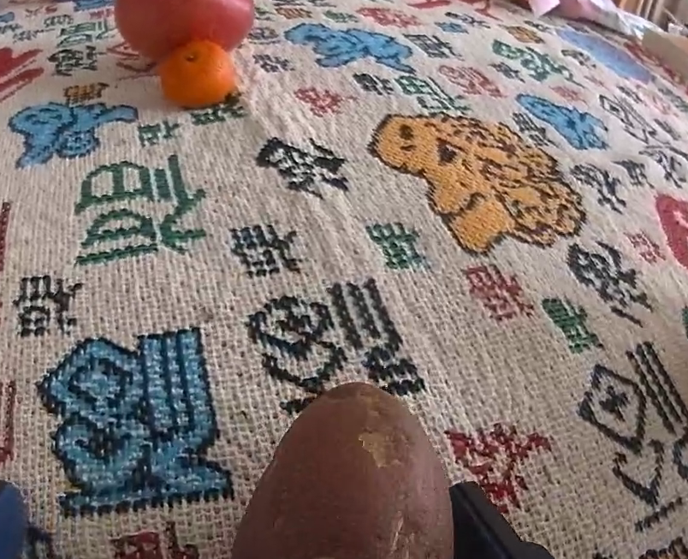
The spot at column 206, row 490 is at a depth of 11 cm.
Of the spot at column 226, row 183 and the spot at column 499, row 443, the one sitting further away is the spot at column 226, row 183.
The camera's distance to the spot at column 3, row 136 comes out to 19 cm.
